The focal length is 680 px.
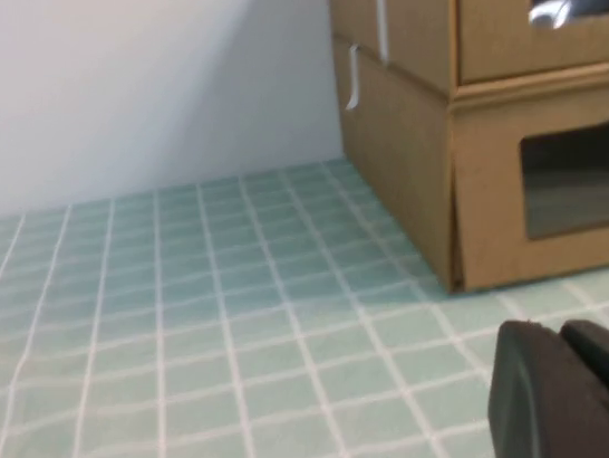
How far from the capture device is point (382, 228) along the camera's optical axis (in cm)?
61.4

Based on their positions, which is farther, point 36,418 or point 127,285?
point 127,285

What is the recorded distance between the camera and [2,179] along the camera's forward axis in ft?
2.473

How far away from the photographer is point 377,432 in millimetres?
381

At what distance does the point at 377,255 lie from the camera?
56.9 centimetres

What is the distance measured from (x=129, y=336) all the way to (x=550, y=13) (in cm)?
36.1

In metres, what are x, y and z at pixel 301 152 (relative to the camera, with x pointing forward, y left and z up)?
(0.800, 0.003, 0.090)

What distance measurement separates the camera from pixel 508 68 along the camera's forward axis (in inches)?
17.06

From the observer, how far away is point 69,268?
621 millimetres

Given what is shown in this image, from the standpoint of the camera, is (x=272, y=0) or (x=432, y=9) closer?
(x=432, y=9)

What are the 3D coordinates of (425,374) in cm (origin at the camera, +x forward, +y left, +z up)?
(42.1, -7.4, -9.0)

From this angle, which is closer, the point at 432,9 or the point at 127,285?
the point at 432,9

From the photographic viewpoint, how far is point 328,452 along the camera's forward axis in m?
0.371

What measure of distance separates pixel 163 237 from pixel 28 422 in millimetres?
261

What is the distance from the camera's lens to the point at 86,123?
29.32 inches

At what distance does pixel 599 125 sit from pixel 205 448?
0.336m

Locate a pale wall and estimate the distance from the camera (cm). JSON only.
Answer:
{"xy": [105, 65], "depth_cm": 72.4}

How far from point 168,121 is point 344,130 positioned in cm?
19.9
